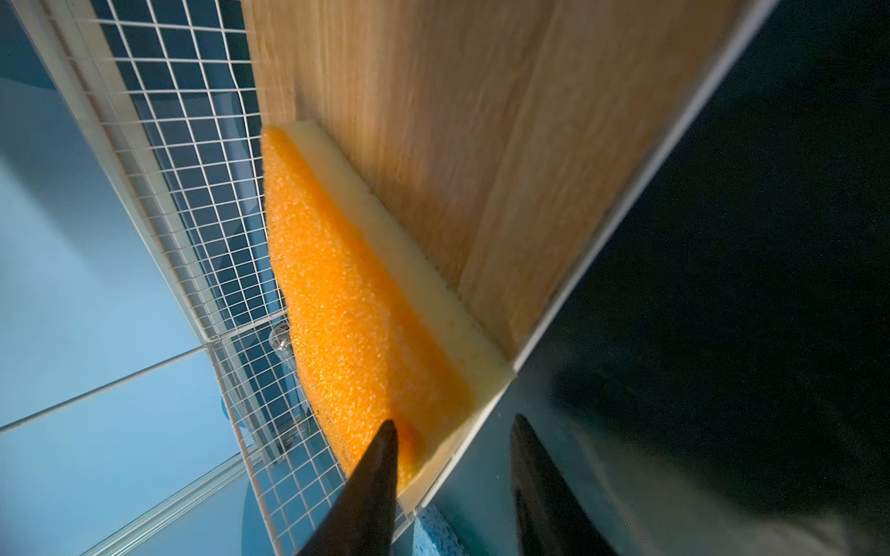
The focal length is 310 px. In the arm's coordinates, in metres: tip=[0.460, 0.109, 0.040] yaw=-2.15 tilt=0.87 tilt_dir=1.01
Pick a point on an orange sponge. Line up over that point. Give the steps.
Orange sponge: pixel (378, 369)
Spot straight below the gripper: (444, 432)
Error right in the picture ~ -0.023 m
Error up in the picture ~ 0.011 m
Picture right, in the arm's axes = (cos(yaw), sin(yaw)) = (cos(-2.15), sin(-2.15)) = (-0.547, -0.837)
Picture up, in the arm's axes = (-sin(yaw), cos(yaw)) = (0.837, -0.547)
Move = error right * picture right + error up * picture up = -0.023 * (-0.547, -0.837) + 0.011 * (0.837, -0.547) = (0.022, 0.013) m
Target = tip + move = (0.460, 0.109) + (0.022, 0.013) = (0.482, 0.122) m
Length of the move = sqrt(0.022**2 + 0.013**2) = 0.026 m
Lined up already (within 0.02 m)? 0.026 >= 0.02, so no
